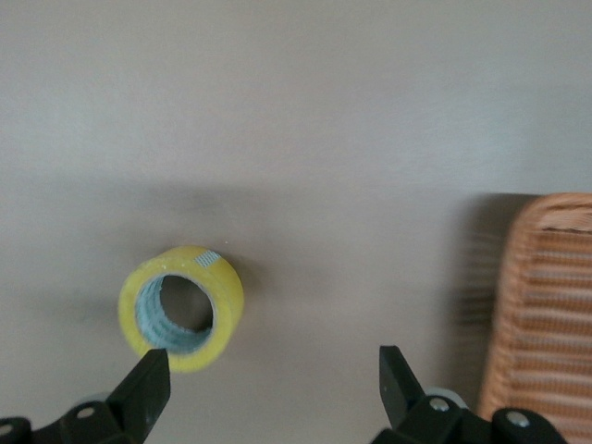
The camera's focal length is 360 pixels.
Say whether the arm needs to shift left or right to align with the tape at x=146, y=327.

left

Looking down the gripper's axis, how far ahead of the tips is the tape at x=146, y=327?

162 millimeters

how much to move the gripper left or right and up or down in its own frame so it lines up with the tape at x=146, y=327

left: 128 millimeters and down: 56 millimeters

